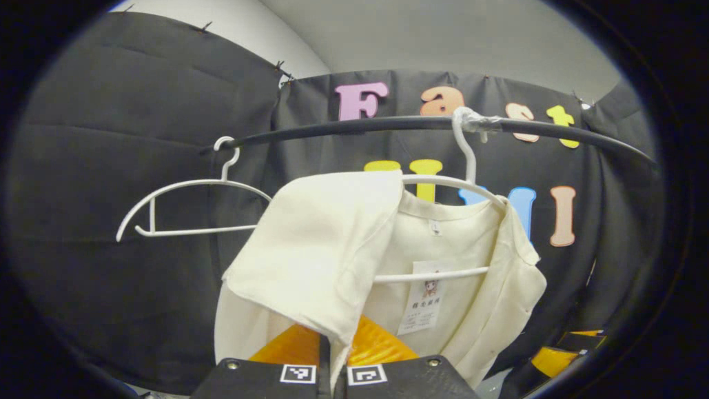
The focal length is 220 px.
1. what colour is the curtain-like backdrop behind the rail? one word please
black
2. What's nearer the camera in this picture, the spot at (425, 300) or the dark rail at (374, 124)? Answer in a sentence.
In the comparison between the spot at (425, 300) and the dark rail at (374, 124), the closer to the camera is the spot at (425, 300).
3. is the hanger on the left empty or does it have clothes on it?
empty, nothing on it
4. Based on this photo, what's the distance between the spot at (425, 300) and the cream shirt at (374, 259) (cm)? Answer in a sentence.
The actual distance between the spot at (425, 300) and the cream shirt at (374, 259) is close to 13.0cm.
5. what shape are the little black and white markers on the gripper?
the little markers are square.
